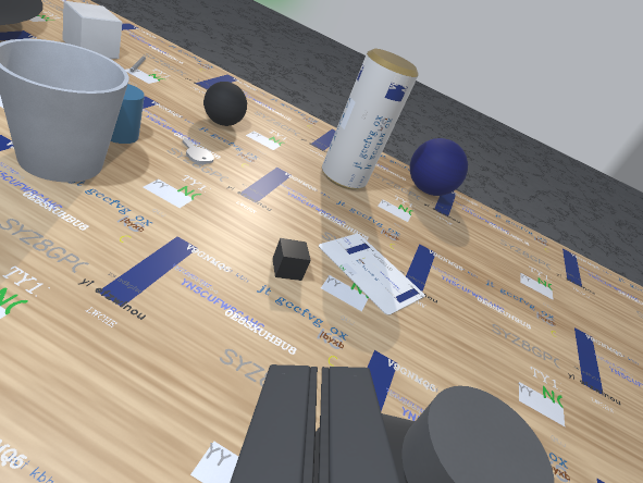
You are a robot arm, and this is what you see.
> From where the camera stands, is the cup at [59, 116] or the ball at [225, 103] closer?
cup
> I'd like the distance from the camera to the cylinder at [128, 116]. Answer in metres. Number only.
0.394
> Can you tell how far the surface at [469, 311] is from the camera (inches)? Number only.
15.4
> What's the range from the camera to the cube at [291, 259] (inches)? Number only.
13.0
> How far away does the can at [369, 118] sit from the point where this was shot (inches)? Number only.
17.2
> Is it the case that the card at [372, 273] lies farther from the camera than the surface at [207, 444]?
Yes.
